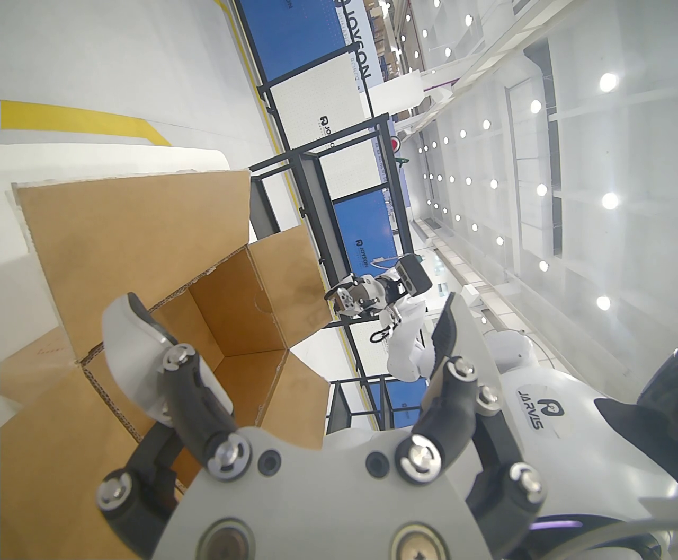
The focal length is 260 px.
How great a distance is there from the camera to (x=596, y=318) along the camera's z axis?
3.759 m

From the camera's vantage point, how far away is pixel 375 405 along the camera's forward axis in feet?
12.235

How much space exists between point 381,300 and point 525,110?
5274mm

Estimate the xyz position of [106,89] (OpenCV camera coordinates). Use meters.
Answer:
(-0.969, -0.866, 1.033)

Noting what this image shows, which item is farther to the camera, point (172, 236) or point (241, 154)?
point (241, 154)

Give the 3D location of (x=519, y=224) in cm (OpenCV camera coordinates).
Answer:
(367.1, -113.1, 462.3)

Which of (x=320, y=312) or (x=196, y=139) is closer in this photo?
(x=320, y=312)

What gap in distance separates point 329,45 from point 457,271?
518.4cm

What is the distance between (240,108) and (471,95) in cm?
472.6

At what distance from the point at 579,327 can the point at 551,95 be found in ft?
11.683

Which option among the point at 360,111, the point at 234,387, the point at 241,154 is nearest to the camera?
the point at 234,387

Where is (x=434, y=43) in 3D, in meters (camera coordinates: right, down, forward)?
(2.028, -4.405, 4.356)

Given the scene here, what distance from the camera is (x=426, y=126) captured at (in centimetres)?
585.2

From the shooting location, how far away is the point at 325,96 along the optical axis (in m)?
2.592

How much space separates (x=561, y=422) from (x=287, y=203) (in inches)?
115.08

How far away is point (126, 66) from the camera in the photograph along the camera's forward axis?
3.775ft

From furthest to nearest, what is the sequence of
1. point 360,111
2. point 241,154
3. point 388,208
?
point 388,208, point 360,111, point 241,154

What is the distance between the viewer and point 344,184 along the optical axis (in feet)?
9.581

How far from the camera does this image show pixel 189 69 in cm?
163.1

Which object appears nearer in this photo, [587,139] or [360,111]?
[360,111]

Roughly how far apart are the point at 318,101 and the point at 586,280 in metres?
4.777

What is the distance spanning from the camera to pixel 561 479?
0.951 ft

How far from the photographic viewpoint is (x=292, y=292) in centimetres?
51.1
